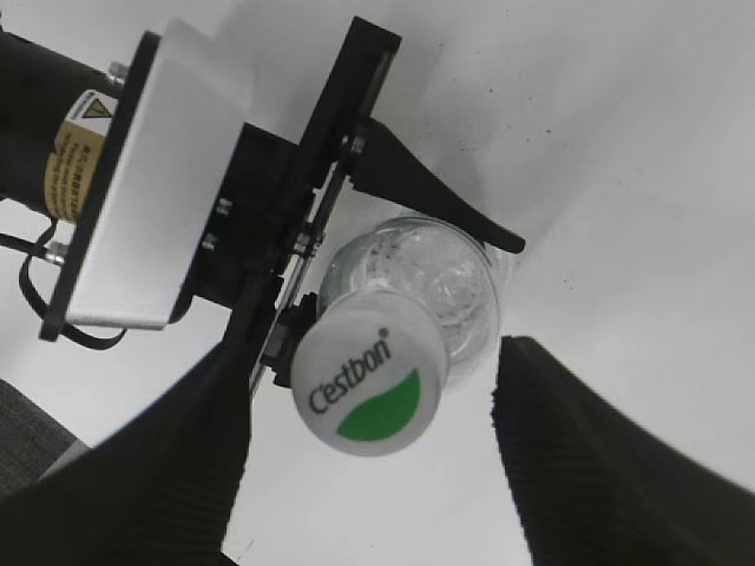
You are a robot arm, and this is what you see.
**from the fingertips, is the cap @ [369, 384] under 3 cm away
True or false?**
true

